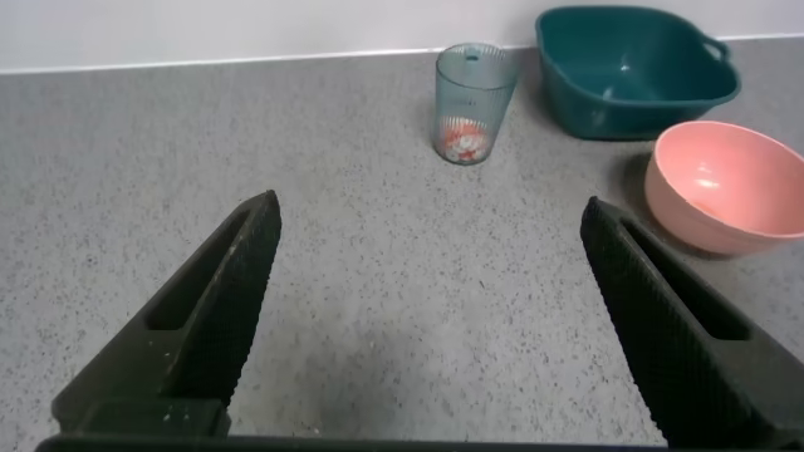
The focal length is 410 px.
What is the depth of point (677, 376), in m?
0.079
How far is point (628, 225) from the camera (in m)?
0.105
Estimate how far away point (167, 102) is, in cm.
53.9
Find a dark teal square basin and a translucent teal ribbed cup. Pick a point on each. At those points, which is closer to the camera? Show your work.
Dark teal square basin: at (635, 69), depth ~ 56.7 cm
Translucent teal ribbed cup: at (474, 103), depth ~ 39.7 cm
Compare the depths: 39.7 < 56.7
Closer to the camera: translucent teal ribbed cup
